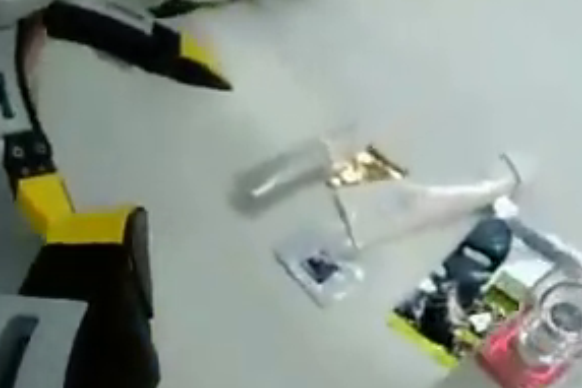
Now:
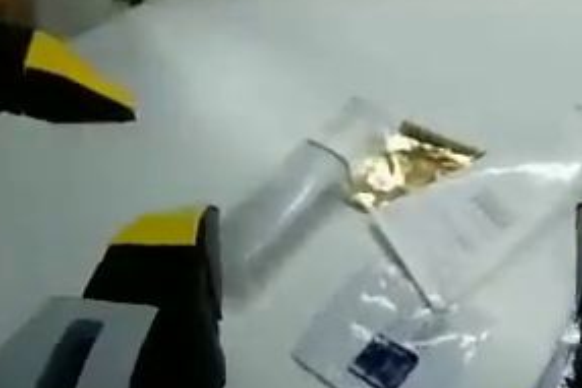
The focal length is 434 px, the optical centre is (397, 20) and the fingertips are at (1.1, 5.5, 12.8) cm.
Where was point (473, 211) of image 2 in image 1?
[393, 201]
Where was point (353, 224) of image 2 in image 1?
[324, 192]
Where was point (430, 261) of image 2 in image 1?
[360, 221]
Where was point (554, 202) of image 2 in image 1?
[441, 211]
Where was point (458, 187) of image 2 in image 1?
[387, 188]
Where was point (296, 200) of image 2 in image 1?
[295, 170]
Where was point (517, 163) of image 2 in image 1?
[426, 185]
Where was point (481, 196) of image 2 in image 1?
[399, 195]
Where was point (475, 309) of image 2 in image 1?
[379, 253]
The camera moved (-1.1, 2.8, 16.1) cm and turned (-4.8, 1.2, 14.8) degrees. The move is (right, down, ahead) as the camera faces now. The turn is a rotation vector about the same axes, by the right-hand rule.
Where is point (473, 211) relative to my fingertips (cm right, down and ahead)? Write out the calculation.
In image 1: (393, 201)
Lens distortion: large, but it mostly cancels out here
With the camera's turn undone = (393, 201) rotated by (4.8, -1.2, -14.8) degrees = (425, 156)
Parallax in y = 156 - 211 = -55 px
Pixels from centre = 156 - 20 = 136 px
Depth = (focal length · move down - pixels from centre · move ahead) / parallax = (434 · 2.8 - 136 · 16.1) / (-55) = (1215.2 - 2189.6) / (-55) = -974.4 / (-55) = 17.7 cm
Right of the camera ≈ 3.4 cm
Down from the camera ≈ 8.4 cm
Offset = (right, down, depth) - fingertips = (3.4, 8.4, 17.7) - (1.1, 5.5, 12.8) = (2.3, 2.9, 4.9) cm
Between the fingers? no
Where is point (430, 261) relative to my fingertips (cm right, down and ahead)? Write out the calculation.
In image 1: (360, 221)
Lens distortion: large, but it mostly cancels out here
With the camera's turn undone = (360, 221) rotated by (4.8, -1.2, -14.8) degrees = (399, 183)
Parallax in y = 183 - 261 = -78 px
Pixels from centre = 183 - 20 = 163 px
Depth = (focal length · move down - pixels from centre · move ahead) / parallax = (434 · 2.8 - 163 · 16.1) / (-78) = (1215.2 - 2624.3) / (-78) = -1409.1 / (-78) = 18.1 cm
Right of the camera ≈ 1.5 cm
Down from the camera ≈ 11.3 cm
Offset = (right, down, depth) - fingertips = (1.5, 11.3, 18.1) - (1.1, 5.5, 12.8) = (0.4, 5.8, 5.3) cm
Between the fingers? no
